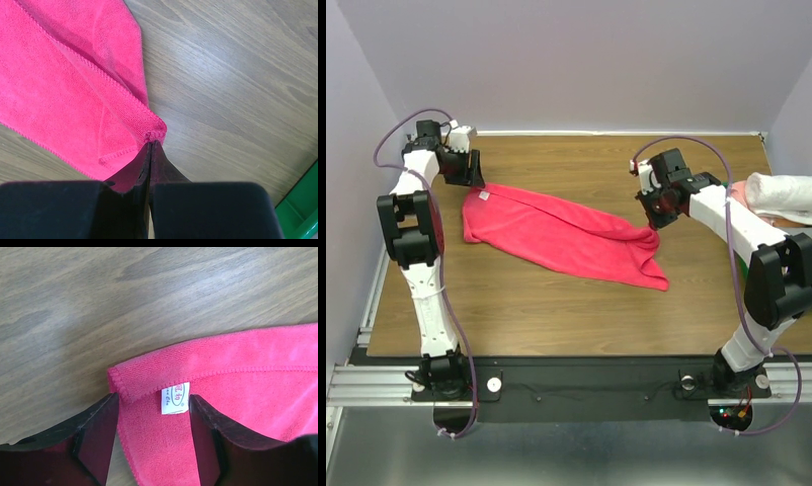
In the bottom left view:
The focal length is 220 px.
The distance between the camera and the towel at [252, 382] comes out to 20.0 centimetres.
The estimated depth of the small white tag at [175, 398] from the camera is 18.0 centimetres.
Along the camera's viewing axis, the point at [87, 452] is 9.0 centimetres out.
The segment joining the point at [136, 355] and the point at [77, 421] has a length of 8.4 centimetres.
